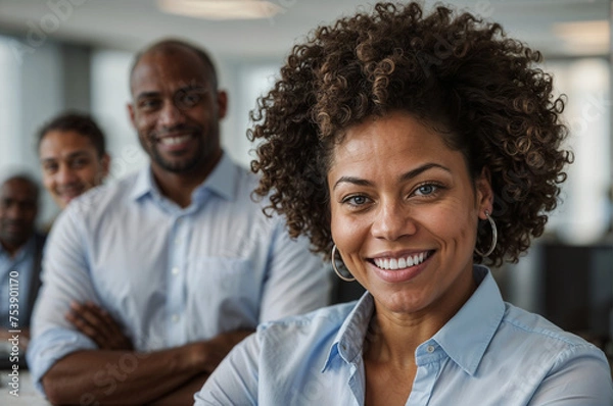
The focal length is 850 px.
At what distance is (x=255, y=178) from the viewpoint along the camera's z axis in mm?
2498

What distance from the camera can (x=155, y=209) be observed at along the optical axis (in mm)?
2482

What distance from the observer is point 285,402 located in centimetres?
155

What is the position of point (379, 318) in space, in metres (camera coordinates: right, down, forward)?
(0.14, 0.22, 1.63)

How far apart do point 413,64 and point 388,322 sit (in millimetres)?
484

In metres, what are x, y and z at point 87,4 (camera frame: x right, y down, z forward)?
(-2.23, -2.03, 8.62)

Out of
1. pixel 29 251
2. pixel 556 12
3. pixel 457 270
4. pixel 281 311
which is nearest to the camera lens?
pixel 457 270

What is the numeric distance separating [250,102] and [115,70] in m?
2.59

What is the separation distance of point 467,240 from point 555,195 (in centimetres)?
33

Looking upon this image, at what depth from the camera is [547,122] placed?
5.25 ft

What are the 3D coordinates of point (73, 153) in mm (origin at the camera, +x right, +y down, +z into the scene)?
(-980, -208, 3547)

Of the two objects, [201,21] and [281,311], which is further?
[201,21]

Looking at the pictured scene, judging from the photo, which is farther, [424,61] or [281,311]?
[281,311]

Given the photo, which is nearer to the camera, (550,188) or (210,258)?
(550,188)

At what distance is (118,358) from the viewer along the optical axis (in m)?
2.19

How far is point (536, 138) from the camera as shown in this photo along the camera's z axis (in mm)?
1541

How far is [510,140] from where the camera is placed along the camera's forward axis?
1.55 metres

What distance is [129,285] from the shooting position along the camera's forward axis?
2.37m

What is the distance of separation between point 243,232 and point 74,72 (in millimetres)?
8498

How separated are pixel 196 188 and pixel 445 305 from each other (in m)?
1.11

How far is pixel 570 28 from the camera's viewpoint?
10.2 metres

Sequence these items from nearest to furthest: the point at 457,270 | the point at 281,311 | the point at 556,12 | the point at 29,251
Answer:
1. the point at 457,270
2. the point at 281,311
3. the point at 29,251
4. the point at 556,12

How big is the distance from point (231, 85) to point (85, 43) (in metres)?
2.76
